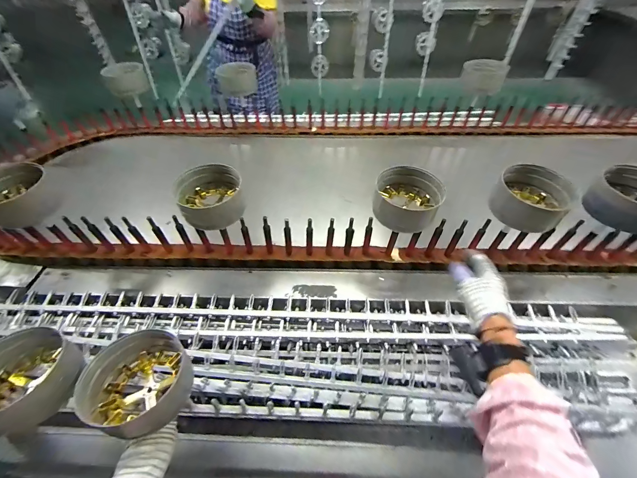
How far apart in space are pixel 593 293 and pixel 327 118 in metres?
1.007

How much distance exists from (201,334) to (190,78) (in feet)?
5.937

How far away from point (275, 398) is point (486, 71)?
47.88 inches

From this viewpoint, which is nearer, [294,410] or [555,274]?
[294,410]

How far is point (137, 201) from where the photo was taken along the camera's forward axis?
3.611 ft

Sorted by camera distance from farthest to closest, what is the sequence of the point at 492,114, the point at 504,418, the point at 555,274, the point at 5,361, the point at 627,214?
the point at 492,114
the point at 555,274
the point at 627,214
the point at 5,361
the point at 504,418

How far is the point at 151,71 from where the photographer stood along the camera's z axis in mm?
2153

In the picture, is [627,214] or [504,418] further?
[627,214]

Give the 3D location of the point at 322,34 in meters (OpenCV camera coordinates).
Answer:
(0.025, -1.450, 2.017)

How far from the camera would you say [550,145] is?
1.195 metres

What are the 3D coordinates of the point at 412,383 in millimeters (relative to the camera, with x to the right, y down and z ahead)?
(199, 304, 601)

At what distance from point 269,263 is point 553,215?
638 mm

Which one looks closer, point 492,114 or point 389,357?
point 389,357

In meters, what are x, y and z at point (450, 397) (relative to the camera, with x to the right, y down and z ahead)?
(0.271, 0.325, 0.585)

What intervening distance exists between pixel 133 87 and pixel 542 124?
1.603 meters

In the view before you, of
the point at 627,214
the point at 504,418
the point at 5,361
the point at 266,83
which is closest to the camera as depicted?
the point at 504,418

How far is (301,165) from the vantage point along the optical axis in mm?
1253

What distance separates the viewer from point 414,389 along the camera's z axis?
1.962ft

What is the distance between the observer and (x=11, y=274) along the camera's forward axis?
73.7 centimetres

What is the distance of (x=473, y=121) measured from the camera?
1.159 m

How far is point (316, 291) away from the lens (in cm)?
71.5

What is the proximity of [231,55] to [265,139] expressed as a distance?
0.889 meters

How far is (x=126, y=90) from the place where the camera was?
1.060 metres
